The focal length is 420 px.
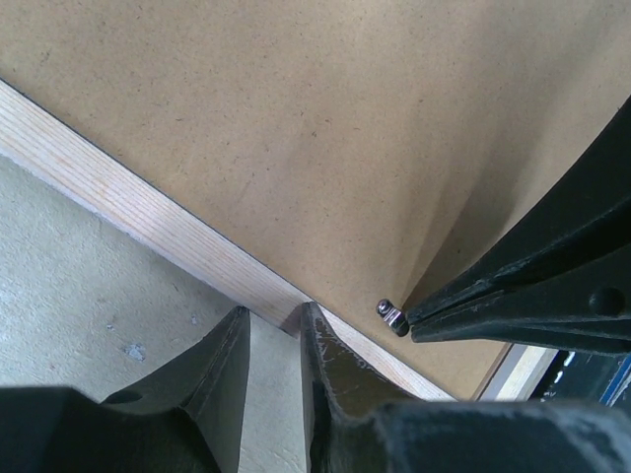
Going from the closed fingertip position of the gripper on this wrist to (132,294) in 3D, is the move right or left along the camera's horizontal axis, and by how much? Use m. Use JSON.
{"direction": "left", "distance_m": 0.048}

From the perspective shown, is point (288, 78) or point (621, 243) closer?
point (621, 243)

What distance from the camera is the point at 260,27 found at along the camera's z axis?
14.0 centimetres

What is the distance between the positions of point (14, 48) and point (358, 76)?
10.9 cm

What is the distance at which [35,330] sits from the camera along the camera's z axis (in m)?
0.13

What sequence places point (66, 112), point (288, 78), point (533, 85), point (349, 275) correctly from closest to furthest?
point (66, 112) → point (288, 78) → point (349, 275) → point (533, 85)

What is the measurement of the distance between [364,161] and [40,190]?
111mm

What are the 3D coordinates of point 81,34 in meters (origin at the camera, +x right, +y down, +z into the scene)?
(-0.067, -0.058, 0.119)

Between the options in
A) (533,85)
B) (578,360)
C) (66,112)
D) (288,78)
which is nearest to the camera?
(66,112)

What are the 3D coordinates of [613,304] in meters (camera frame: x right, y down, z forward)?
(0.079, 0.018, 0.115)

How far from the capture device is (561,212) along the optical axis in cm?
12.7

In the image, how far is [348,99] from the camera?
0.16 meters

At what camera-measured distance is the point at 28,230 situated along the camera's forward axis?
12.2 centimetres

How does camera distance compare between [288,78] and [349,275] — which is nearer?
[288,78]

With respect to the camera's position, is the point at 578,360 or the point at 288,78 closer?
the point at 288,78

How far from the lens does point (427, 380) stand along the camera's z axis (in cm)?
19.9

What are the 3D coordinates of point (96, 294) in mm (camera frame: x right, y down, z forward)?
(-72, 19, 135)

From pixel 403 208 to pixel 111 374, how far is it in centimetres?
12.7

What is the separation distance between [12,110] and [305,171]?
0.09 metres

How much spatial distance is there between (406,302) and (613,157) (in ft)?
0.32

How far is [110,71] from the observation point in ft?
0.41

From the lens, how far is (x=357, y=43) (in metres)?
0.15

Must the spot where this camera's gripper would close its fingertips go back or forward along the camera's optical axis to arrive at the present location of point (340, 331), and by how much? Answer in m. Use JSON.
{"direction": "forward", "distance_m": 0.022}

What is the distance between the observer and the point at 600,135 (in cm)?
11.5

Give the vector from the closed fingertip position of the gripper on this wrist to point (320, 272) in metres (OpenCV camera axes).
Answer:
(0.016, -0.012, 0.018)

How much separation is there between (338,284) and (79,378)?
3.87 inches

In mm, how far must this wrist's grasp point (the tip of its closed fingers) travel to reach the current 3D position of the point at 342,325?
35
